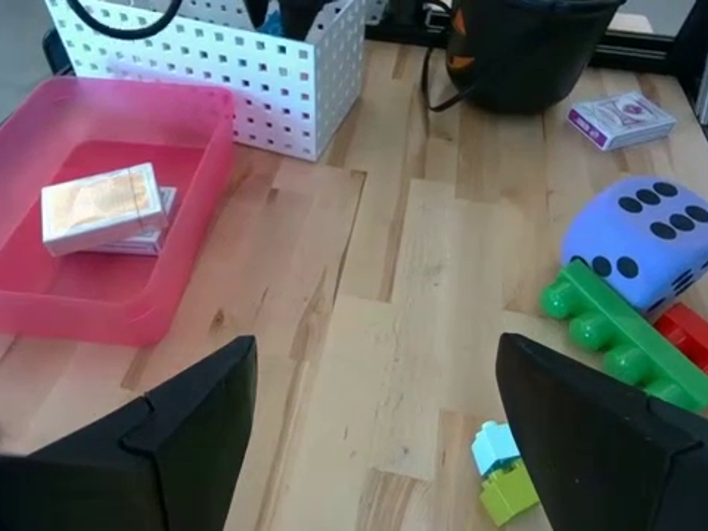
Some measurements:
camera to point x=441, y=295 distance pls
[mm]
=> Around 386 mm
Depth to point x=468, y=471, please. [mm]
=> Around 300 mm
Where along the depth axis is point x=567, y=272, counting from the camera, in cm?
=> Around 36.8 cm
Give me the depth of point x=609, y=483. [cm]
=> Around 7.1 cm
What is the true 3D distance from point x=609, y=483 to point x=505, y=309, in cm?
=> Around 32.2 cm
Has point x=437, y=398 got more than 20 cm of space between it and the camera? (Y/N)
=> Y
